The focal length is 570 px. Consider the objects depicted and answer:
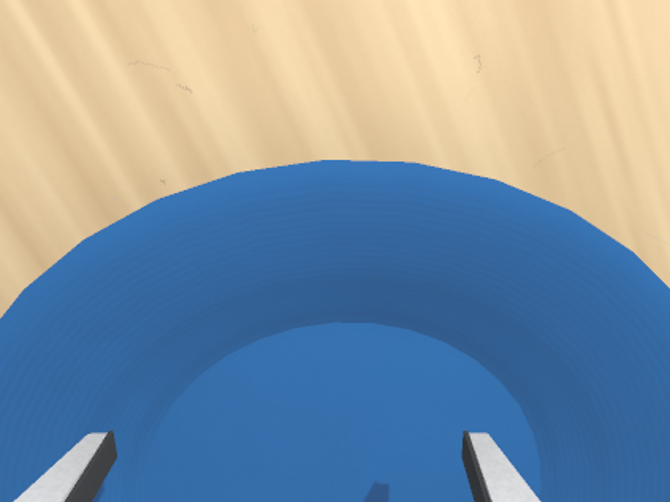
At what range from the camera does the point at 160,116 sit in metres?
0.099

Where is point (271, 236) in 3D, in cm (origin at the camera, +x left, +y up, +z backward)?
(1.0, 0.2, -9.2)

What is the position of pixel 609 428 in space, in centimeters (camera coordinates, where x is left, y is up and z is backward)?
(-5.3, -3.4, -11.0)

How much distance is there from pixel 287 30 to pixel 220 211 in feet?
0.109

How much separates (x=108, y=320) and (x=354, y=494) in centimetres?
6.3

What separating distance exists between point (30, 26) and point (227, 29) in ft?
0.106

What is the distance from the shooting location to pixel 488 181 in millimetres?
87

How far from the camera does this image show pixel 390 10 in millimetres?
95

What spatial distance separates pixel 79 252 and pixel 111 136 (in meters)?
0.024

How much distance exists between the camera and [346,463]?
0.118 meters

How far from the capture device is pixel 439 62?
98mm

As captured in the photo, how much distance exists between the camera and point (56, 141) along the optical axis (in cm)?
9.9

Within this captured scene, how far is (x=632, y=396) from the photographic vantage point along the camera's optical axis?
10.5cm

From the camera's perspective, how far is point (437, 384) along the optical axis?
11.3cm
